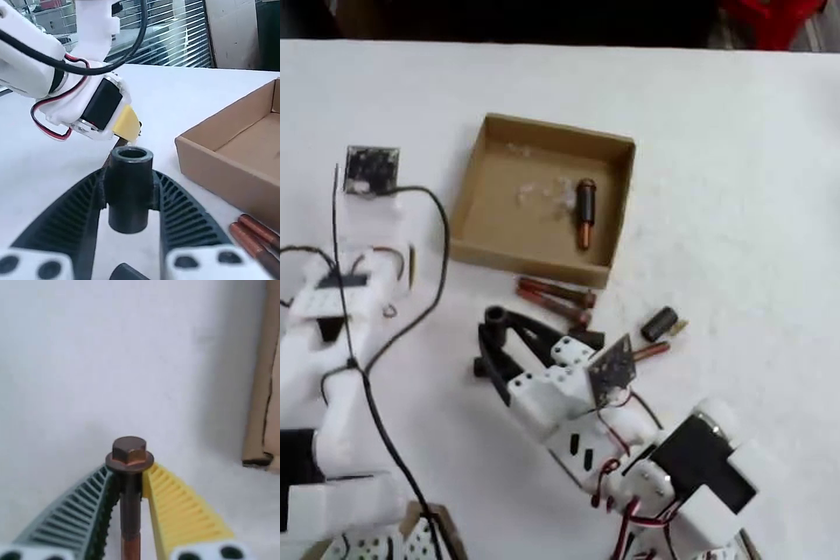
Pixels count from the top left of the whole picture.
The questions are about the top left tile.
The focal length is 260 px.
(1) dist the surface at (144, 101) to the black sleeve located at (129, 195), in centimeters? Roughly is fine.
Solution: About 35 centimeters.
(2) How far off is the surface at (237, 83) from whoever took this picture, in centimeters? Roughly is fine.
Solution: About 44 centimeters.
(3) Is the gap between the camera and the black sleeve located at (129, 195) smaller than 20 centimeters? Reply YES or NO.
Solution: YES.
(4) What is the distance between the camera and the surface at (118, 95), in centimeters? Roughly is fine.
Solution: About 21 centimeters.
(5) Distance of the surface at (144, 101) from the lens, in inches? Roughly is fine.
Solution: About 18 inches.
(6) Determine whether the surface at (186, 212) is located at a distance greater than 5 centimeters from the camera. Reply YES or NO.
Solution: YES.
